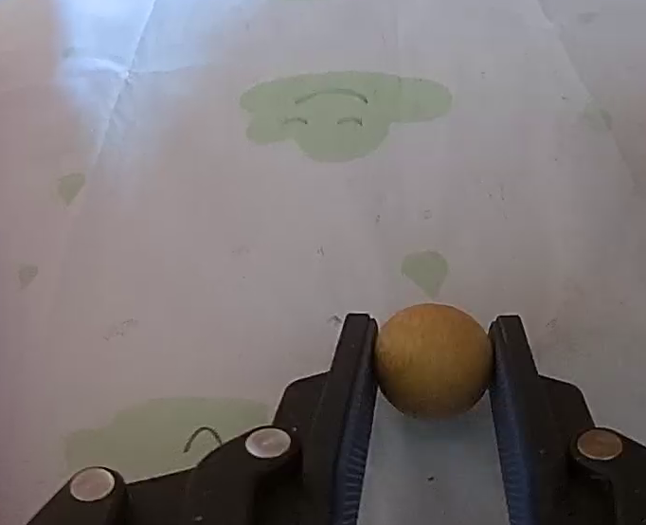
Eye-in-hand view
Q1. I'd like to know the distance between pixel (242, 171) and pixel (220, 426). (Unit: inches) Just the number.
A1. 3.2

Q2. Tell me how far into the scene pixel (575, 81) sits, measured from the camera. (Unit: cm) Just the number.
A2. 18.3

